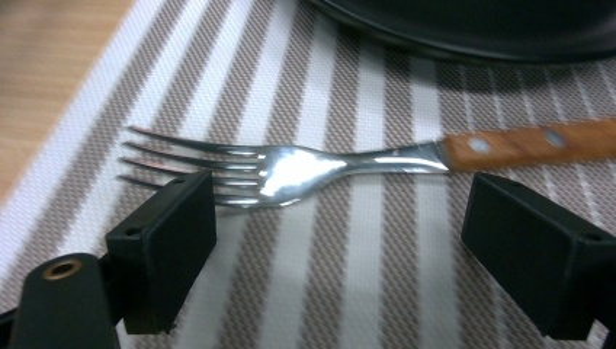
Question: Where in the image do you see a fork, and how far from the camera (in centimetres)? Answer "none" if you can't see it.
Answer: [291, 166], 11.5 centimeters

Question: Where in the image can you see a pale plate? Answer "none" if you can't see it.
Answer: none

